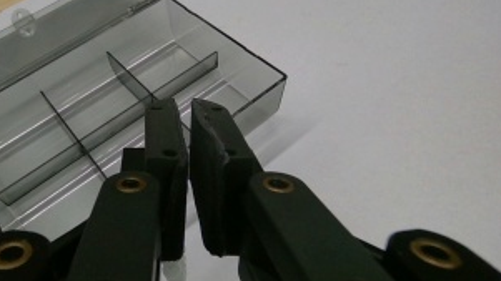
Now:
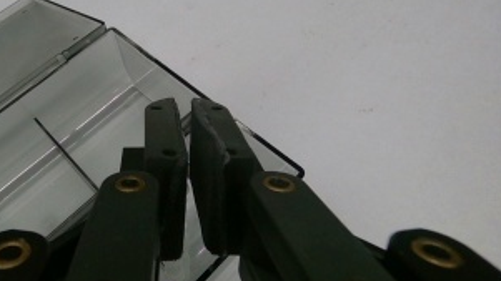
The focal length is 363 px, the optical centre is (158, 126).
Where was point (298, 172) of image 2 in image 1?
[282, 75]
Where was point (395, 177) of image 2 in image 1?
[358, 105]
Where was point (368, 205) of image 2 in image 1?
[336, 121]
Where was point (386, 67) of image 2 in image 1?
[362, 38]
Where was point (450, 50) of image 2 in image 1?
[411, 30]
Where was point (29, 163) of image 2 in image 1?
[97, 86]
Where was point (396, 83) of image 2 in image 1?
[368, 49]
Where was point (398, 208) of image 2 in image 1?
[357, 124]
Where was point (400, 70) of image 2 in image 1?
[372, 41]
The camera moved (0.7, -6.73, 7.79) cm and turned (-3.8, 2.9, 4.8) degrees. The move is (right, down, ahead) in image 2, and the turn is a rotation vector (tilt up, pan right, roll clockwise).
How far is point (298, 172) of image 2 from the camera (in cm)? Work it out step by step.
In image 1: (282, 75)
Lens distortion: small
With the camera's turn undone = (282, 75) rotated by (3.8, -2.9, -4.8) degrees = (258, 42)
Disparity in y = 42 - 172 = -130 px
Pixels from centre = 42 - 126 = -84 px
Depth = (focal length * move down - pixels from centre * move ahead) / disparity = (363 * (-6.73) - (-84) * 7.79) / (-130) = (-2442.99 - (-654.36)) / (-130) = -1788.63 / (-130) = 13.8 cm
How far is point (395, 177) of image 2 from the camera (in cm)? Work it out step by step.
In image 1: (358, 105)
Lens distortion: small
With the camera's turn undone = (358, 105) rotated by (3.8, -2.9, -4.8) degrees = (333, 66)
Disparity in y = 66 - 177 = -111 px
Pixels from centre = 66 - 126 = -60 px
Depth = (focal length * move down - pixels from centre * move ahead) / disparity = (363 * (-6.73) - (-60) * 7.79) / (-111) = (-2442.99 - (-467.4)) / (-111) = -1975.59 / (-111) = 17.8 cm
